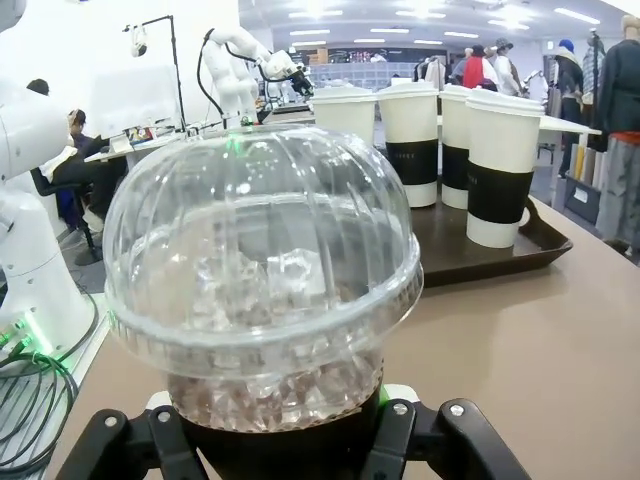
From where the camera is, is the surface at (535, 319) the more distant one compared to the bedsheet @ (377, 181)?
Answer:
Not in frame.
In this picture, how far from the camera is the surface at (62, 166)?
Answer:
2.076 meters.
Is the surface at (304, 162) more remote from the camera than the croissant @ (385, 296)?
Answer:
Not in view.
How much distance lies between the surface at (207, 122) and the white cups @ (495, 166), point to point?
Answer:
2.264 meters.
